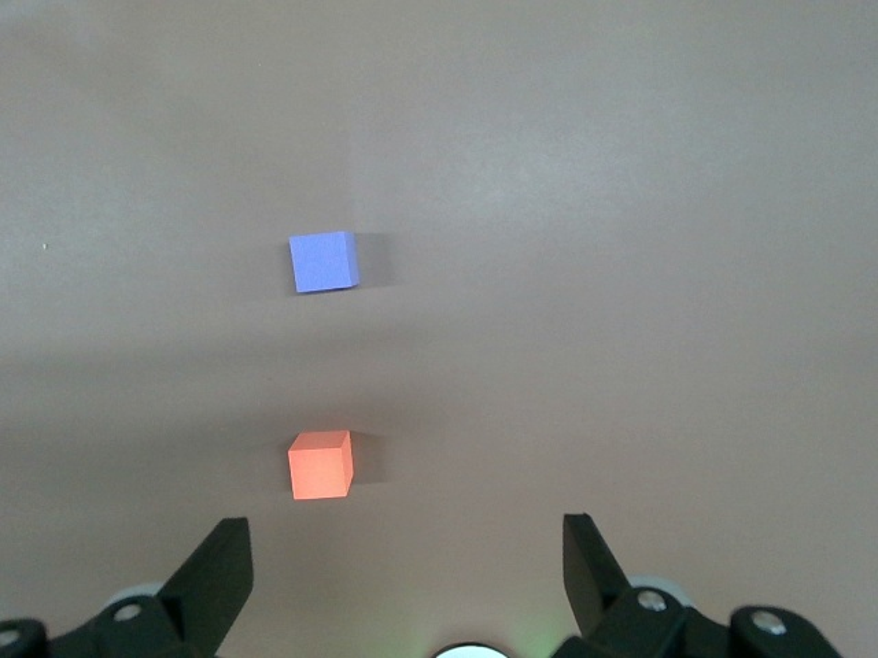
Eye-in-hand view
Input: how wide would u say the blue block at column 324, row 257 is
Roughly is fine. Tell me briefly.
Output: Around 7 cm across.
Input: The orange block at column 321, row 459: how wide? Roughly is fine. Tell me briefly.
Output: 7 cm
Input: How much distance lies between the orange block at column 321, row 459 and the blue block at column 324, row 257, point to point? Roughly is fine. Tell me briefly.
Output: Around 23 cm, point to point.
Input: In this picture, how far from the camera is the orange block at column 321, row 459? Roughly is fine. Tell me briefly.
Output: It's roughly 61 cm from the lens.
